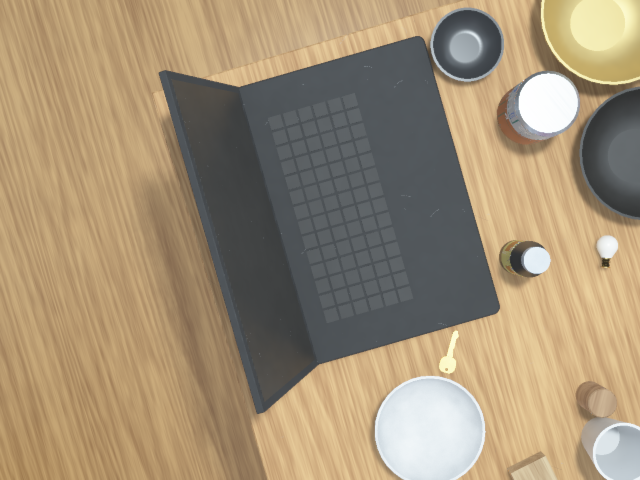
[request] If I drew a straight line from the bottle at (524,258) to the cup at (613,448), how long would it be (cm)?
[reply] 29.6 cm
[request] Can you measure the bowl at (430,429) to the cylinder at (596,399) (cm)?
[reply] 20.3 cm
[request] Would you say the bowl at (430,429) lies more than 240 cm from where the camera is? Reply YES or NO.
[reply] NO
[request] what is distance between the surface at (469,242) and the surface at (292,379)
Report lengths in cm.
[reply] 28.3 cm
[request] Work out how far the cup at (613,448) is from the camera's viewpoint. Report lengths in cm.
[reply] 112.7 cm
[request] For the log: distance between the surface at (255,424) and the surface at (357,236) (cm)?
[reply] 26.7 cm
